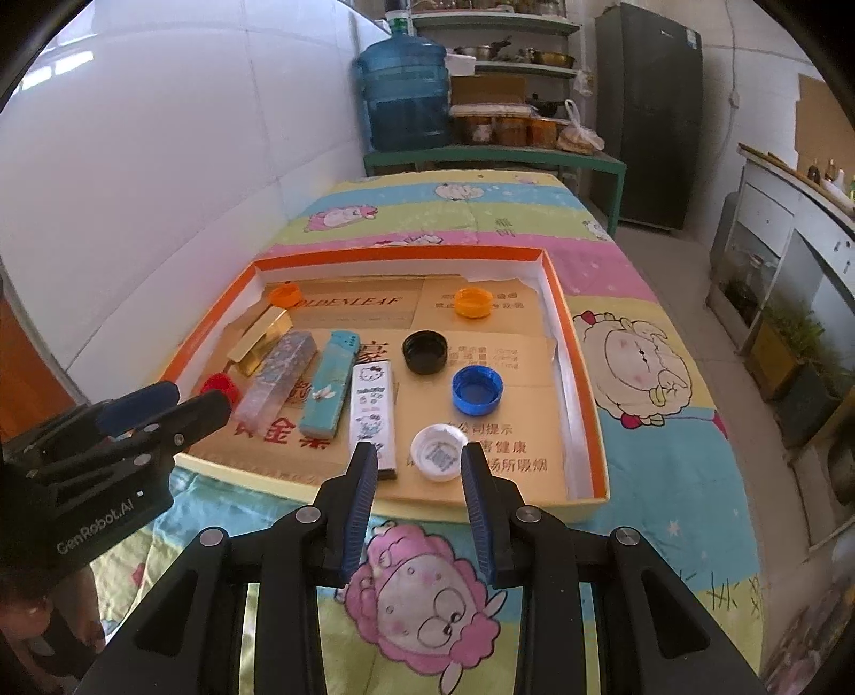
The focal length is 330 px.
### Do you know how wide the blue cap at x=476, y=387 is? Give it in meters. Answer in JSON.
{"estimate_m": 0.03}

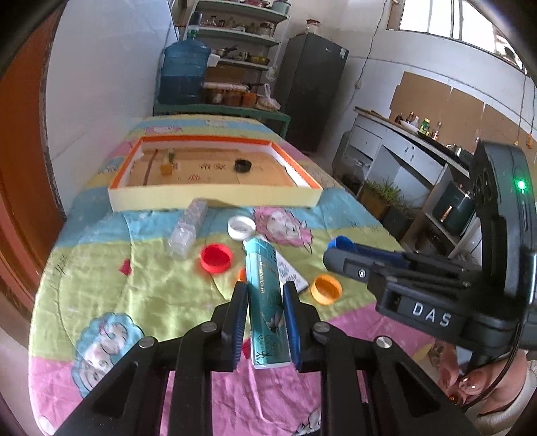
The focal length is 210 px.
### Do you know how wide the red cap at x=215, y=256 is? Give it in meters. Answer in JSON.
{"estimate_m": 0.03}

